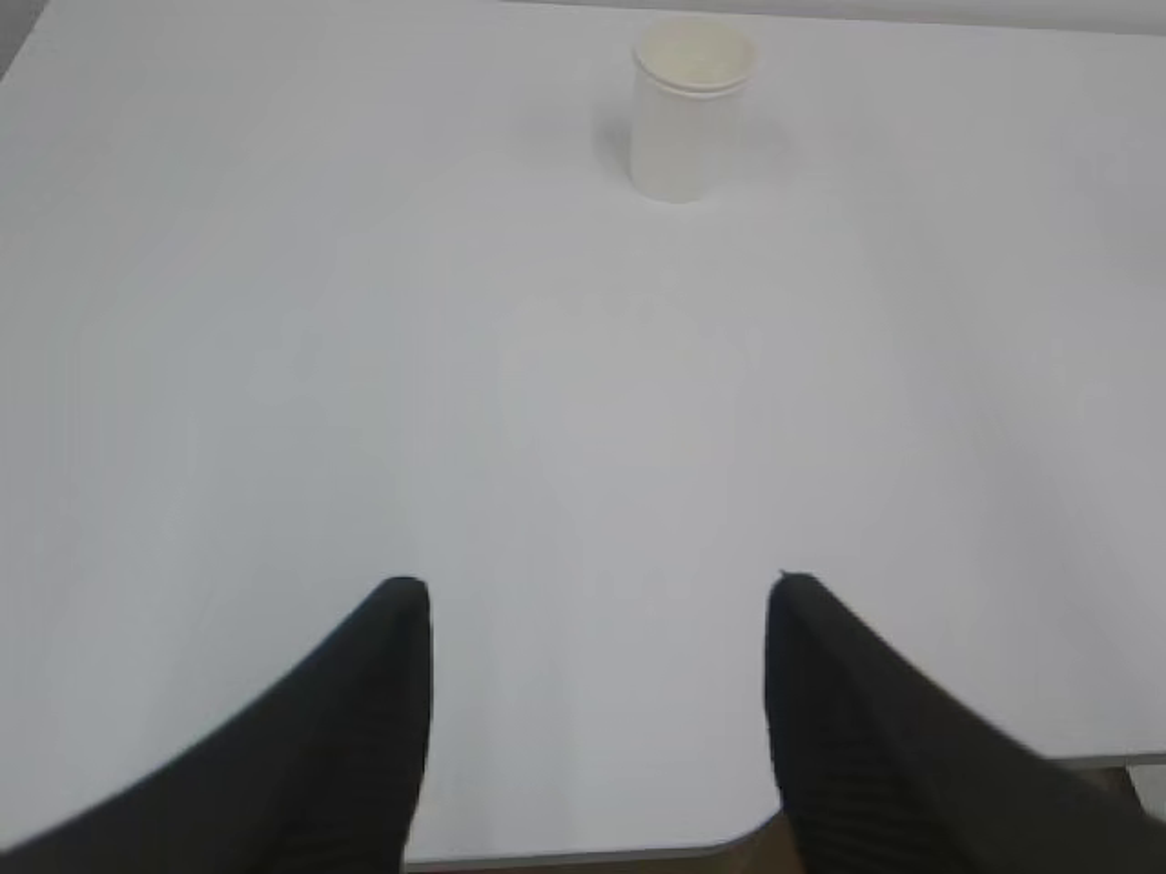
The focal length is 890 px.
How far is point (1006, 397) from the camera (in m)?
0.471
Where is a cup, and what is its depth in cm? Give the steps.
Pixel: (695, 62)
Opposite edges: (634, 108), (738, 112)
Apparent size = sqrt((738 - 634)**2 + (112 - 108)**2) = 104 px
Real size ~ 5.8 cm
Distance from the camera = focal length * real size / apparent size = 890 * 5.8 / 104 = 49.6 cm
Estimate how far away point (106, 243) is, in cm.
48.6
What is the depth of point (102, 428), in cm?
41.4
